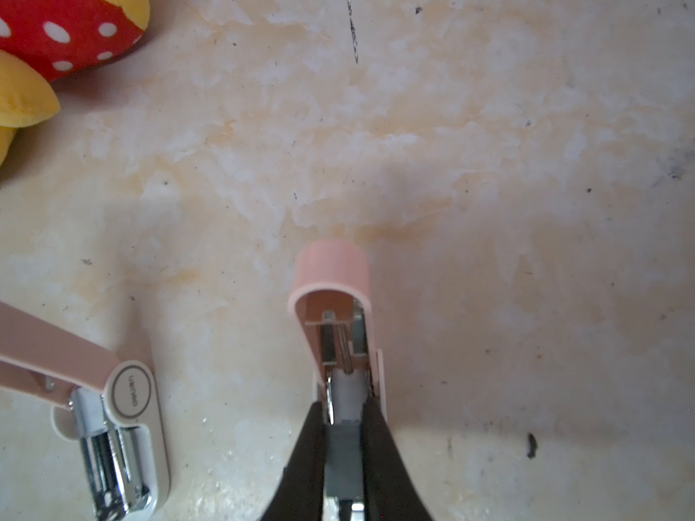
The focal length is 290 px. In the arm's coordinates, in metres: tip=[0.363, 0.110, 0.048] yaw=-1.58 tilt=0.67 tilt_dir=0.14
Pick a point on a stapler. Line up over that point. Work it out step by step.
Stapler: at (121, 442)
Spot straight below the gripper: (338, 417)
Offset right in the picture ≈ -0.098 m
Offset up in the picture ≈ -0.020 m
Picture right, in the arm's axes = (cos(yaw), sin(yaw)) = (cos(-1.58), sin(-1.58)) = (-0.009, -1.000)
Picture up, in the arm's axes = (-sin(yaw), cos(yaw)) = (1.000, -0.009)
Move = offset right * picture right + offset up * picture up = -0.098 * (-0.009, -1.000) + (-0.020) * (1.000, -0.009) = (-0.019, 0.098) m
Target = tip + move = (0.363, 0.110) + (-0.019, 0.098) = (0.344, 0.208) m
Distance to move = sqrt((-0.019)^2 + 0.098^2) = 0.100 m
Lined up already (within 0.02 m)? 0.100 >= 0.02, so no
